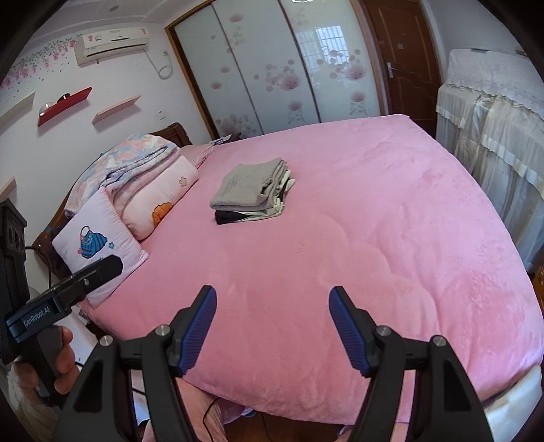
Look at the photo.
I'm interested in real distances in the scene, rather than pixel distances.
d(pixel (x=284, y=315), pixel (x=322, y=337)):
101 millimetres
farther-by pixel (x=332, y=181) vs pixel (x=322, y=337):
402 millimetres
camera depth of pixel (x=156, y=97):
1561 millimetres
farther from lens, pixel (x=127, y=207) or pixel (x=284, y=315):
pixel (x=127, y=207)
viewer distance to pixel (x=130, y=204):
828 millimetres
